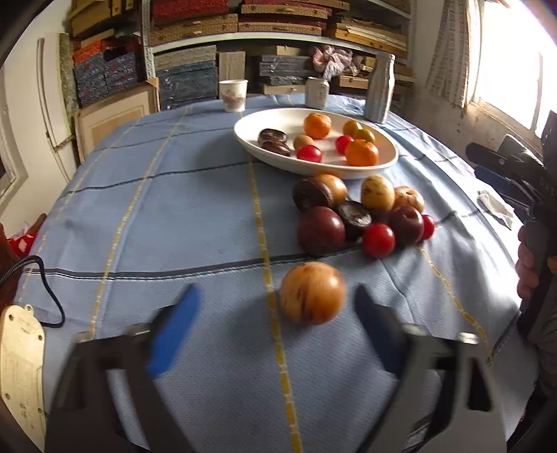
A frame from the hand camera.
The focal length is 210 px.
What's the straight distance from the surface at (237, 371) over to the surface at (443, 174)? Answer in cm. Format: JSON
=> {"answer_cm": 42.4}
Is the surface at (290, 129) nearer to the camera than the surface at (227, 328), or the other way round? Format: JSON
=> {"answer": "surface at (227, 328)"}
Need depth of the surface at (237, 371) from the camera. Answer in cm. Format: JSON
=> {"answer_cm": 11.1}
